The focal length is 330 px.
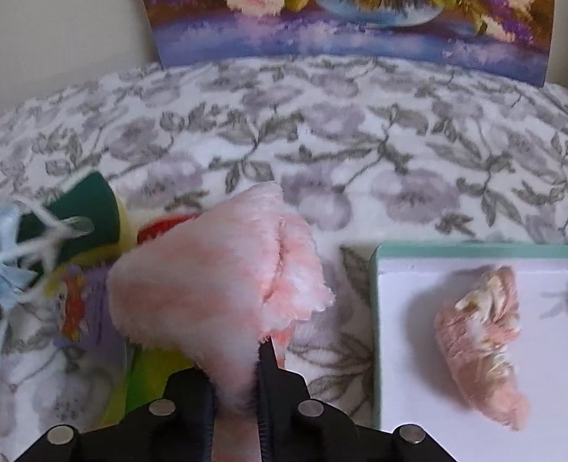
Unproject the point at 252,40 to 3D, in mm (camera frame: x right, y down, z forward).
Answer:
(-33, -260, 400)

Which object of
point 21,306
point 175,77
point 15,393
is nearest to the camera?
point 15,393

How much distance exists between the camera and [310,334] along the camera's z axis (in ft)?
0.640

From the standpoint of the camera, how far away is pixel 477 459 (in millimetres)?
136

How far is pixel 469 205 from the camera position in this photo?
0.806 ft

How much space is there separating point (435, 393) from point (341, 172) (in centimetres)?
18.1

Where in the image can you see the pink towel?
[214, 276]

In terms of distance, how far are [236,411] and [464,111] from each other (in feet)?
1.222

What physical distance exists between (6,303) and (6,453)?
4.95 inches

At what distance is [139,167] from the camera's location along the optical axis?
299 mm

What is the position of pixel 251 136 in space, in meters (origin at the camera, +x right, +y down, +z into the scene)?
(-0.028, -0.087, 0.297)

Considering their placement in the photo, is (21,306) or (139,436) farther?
(21,306)

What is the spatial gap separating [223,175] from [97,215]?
11.0cm

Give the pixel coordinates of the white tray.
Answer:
(383, 335)

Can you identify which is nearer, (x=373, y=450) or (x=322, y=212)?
(x=373, y=450)

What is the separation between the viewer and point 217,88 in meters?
0.372

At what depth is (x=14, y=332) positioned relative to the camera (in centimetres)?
19.7

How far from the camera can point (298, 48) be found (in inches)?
15.94

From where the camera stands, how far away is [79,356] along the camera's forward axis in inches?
7.41
